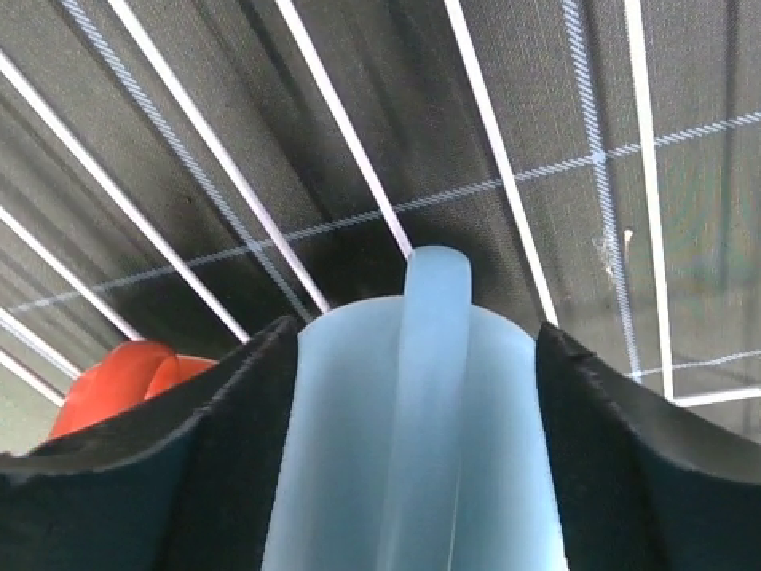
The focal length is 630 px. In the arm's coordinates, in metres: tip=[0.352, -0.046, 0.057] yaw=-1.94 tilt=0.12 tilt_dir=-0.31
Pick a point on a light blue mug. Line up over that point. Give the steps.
Light blue mug: at (415, 522)
Going straight down, the gripper lands at: (415, 330)
Error right in the picture ≈ 0.001 m
Error up in the picture ≈ -0.006 m
Picture right, in the arm's axes = (cos(yaw), sin(yaw)) = (cos(-1.94), sin(-1.94)) = (-0.361, -0.933)
Picture up, in the arm's axes = (-sin(yaw), cos(yaw)) = (0.933, -0.361)
Move = error right × picture right + error up × picture up = 0.001 × (-0.361, -0.933) + (-0.006) × (0.933, -0.361) = (-0.006, 0.001) m
New position = tip + move = (0.352, -0.046) + (-0.006, 0.001) = (0.346, -0.045) m
Length of the move = √((-0.006)² + 0.001²) = 0.006 m
Lined up before the move (within 0.02 m)? 0.006 < 0.02, so yes
